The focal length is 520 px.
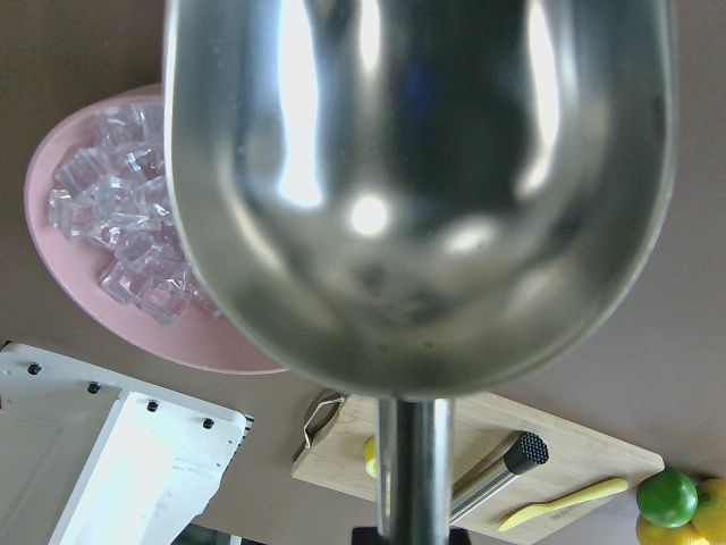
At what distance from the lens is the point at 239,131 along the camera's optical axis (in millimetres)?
117

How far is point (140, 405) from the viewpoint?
0.541 metres

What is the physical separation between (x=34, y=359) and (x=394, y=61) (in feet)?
1.751

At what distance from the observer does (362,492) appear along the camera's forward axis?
620 millimetres

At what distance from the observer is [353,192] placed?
121 millimetres

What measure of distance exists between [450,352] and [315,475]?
0.541 meters

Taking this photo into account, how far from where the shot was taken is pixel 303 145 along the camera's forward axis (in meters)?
0.121

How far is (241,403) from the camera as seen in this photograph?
1.822 ft

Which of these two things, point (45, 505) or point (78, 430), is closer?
point (45, 505)

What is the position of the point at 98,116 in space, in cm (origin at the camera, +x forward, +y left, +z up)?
(25.4, 12.9, 7.5)

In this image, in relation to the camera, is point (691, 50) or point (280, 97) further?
point (691, 50)

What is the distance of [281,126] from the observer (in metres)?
0.120

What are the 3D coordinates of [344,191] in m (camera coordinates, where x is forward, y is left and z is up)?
(0.121, 0.005, 0.018)

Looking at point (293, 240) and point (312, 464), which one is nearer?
point (293, 240)

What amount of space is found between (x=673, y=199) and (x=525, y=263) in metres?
0.288

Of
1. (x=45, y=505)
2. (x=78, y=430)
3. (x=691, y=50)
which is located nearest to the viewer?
(x=691, y=50)

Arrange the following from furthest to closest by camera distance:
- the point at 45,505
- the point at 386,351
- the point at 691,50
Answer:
1. the point at 45,505
2. the point at 691,50
3. the point at 386,351

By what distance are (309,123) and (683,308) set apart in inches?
15.45

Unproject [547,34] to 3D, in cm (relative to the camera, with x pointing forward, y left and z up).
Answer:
(12.5, -4.4, 5.6)

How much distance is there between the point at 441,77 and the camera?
0.125 meters

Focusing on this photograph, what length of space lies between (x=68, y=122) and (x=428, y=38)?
7.69 inches

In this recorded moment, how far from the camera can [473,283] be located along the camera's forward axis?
11.8cm

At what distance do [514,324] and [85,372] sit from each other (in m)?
0.527
